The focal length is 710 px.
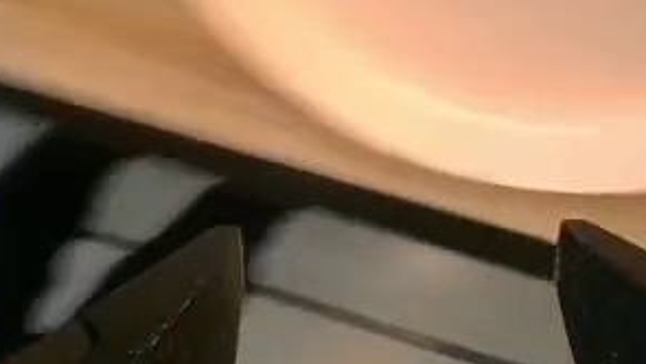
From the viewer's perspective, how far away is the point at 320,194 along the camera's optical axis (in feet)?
0.856

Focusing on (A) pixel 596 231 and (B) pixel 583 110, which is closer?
(A) pixel 596 231

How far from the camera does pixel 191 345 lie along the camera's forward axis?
80 millimetres

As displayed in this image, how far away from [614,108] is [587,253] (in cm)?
10.8

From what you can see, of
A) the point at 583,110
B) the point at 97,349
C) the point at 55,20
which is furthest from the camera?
the point at 55,20

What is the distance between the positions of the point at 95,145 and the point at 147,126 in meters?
0.035

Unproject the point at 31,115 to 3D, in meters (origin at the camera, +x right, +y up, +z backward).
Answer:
(-0.116, 0.027, -0.282)

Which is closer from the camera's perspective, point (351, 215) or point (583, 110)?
point (583, 110)

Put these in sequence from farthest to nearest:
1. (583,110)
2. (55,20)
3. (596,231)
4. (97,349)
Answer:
(55,20) → (583,110) → (596,231) → (97,349)

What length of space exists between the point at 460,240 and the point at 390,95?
0.076m

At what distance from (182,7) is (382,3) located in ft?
0.213

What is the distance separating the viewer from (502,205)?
0.235 m

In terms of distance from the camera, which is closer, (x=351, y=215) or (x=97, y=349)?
(x=97, y=349)

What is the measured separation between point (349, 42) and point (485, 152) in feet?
0.163

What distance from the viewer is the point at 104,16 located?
0.750 feet

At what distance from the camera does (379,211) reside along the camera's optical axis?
0.846 feet

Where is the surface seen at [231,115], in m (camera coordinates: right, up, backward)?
(-0.032, 0.023, -0.245)

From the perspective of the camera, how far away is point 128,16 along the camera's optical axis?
0.225 metres

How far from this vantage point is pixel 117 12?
22.6 centimetres

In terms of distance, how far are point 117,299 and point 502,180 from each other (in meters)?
0.146

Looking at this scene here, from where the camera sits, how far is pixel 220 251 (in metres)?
0.095

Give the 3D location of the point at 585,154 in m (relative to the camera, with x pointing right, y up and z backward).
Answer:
(0.072, 0.008, -0.193)

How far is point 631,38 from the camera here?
6.87 inches
